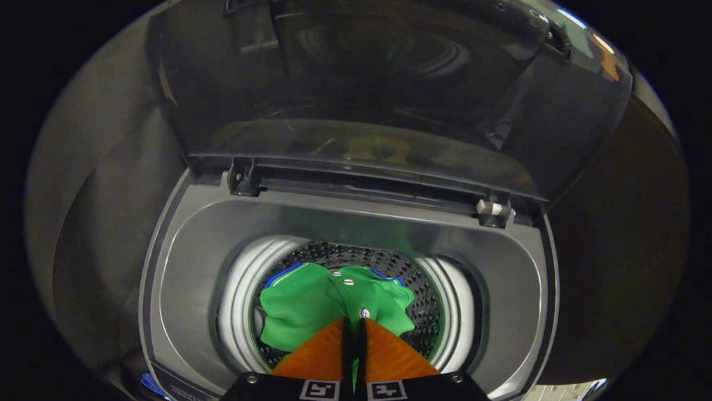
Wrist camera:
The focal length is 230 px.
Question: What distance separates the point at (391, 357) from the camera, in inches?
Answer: about 3.2 inches

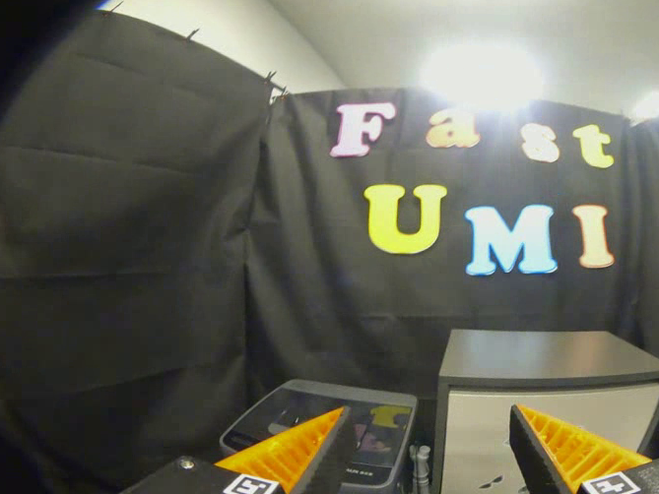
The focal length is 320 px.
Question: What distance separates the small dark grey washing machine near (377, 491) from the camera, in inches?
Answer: about 16.6 inches

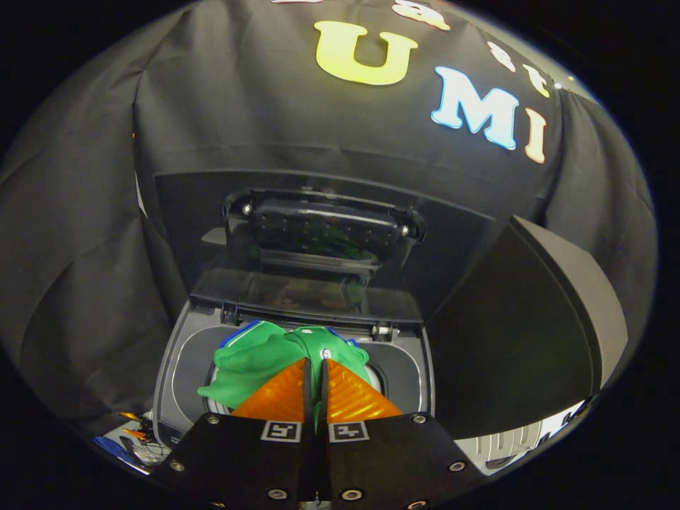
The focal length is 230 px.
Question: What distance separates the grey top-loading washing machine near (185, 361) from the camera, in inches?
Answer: about 9.1 inches

